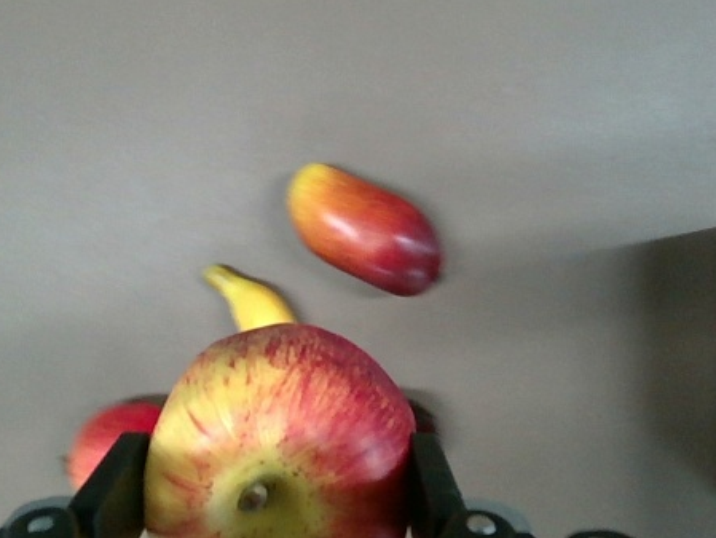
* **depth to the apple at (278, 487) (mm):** 137
